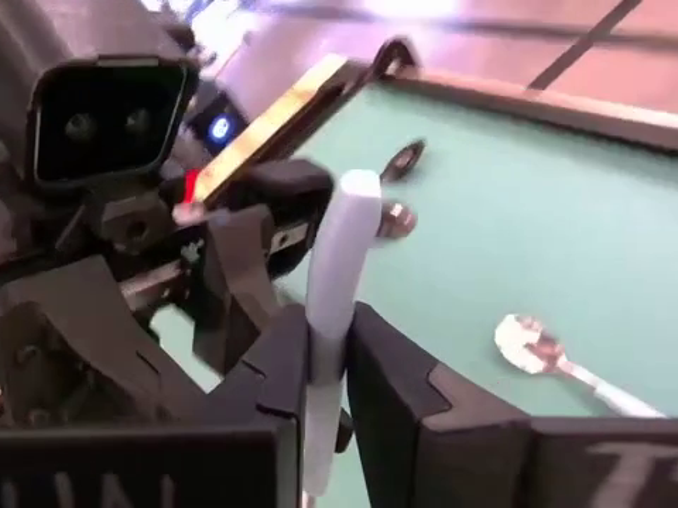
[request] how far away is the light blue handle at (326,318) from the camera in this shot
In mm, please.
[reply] roughly 89 millimeters
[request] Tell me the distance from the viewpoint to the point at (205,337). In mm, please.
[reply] roughly 155 millimeters
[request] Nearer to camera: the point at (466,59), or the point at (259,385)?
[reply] the point at (259,385)
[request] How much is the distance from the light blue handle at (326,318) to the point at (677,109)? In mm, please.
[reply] roughly 1636 millimeters
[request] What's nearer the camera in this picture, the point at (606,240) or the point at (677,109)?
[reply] the point at (606,240)
